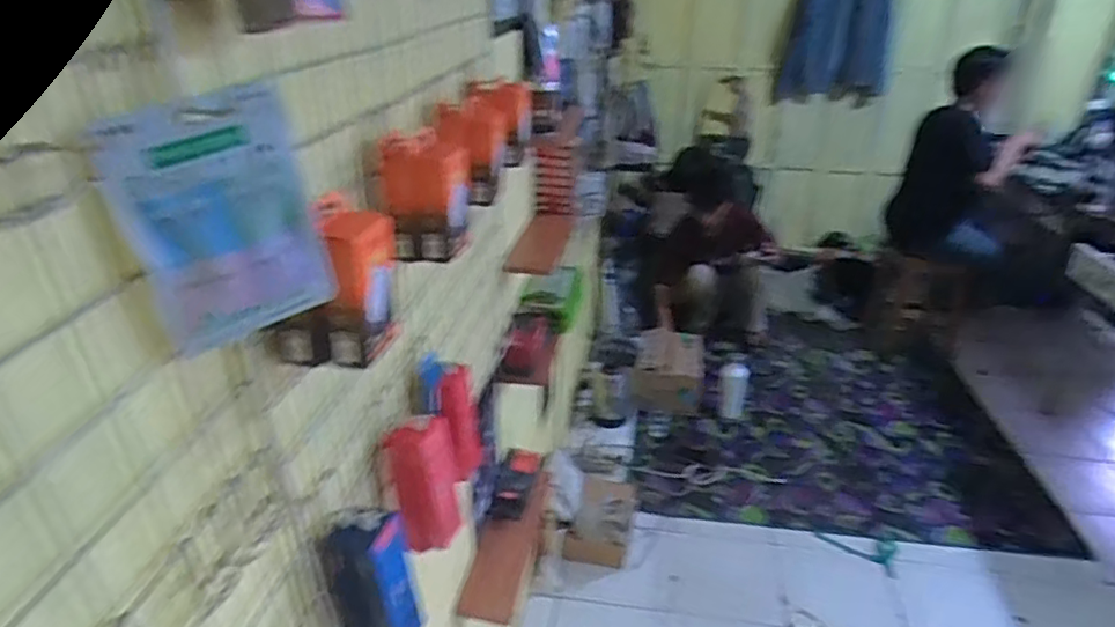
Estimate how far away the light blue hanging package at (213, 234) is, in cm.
40.9
